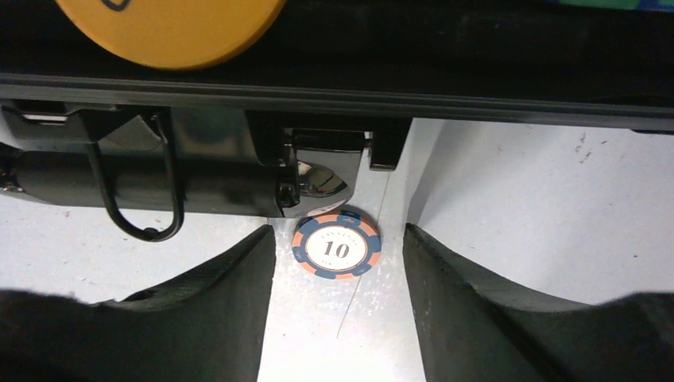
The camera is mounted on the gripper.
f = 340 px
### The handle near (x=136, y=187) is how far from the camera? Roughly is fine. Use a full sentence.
From the viewpoint of this photo, the handle near (x=136, y=187) is 11 centimetres away.

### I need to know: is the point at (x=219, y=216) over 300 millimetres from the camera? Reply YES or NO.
NO

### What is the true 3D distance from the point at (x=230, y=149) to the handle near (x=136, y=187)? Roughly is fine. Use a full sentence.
Taking depth into account, the point at (x=230, y=149) and the handle near (x=136, y=187) are 3 centimetres apart.

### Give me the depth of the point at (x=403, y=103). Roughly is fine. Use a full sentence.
Looking through the camera, the point at (x=403, y=103) is about 7 centimetres away.

